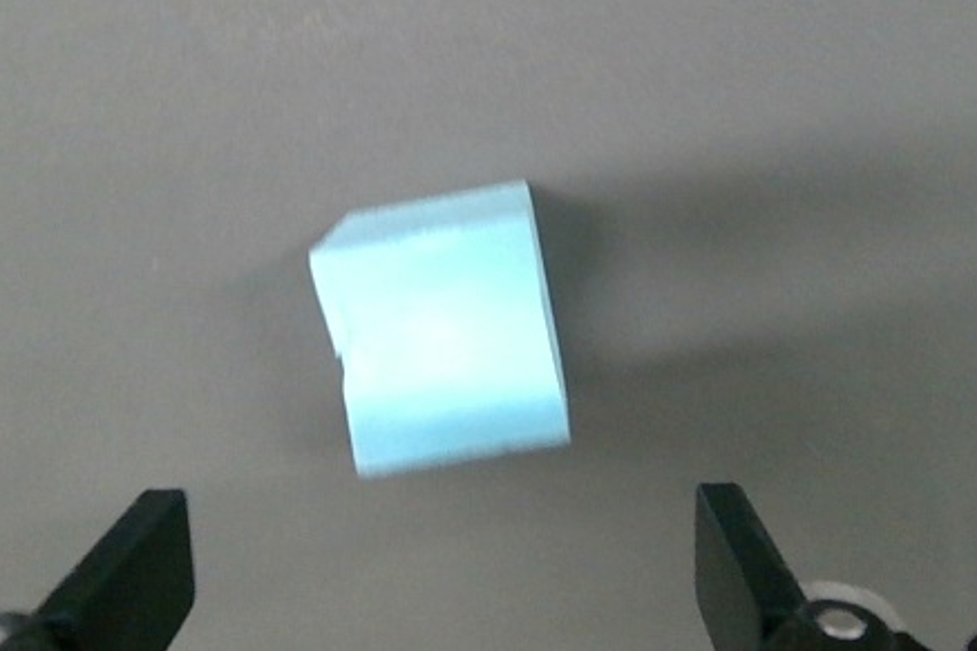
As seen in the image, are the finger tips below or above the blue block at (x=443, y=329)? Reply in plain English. In the image, the finger tips are below the blue block at (x=443, y=329).
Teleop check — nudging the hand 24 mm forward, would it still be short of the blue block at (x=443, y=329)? Yes.
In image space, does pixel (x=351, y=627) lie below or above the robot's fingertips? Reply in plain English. In the picture, pixel (x=351, y=627) is below the robot's fingertips.
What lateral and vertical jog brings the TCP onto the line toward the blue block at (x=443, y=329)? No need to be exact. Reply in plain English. 4 mm left and 29 mm up should do it.
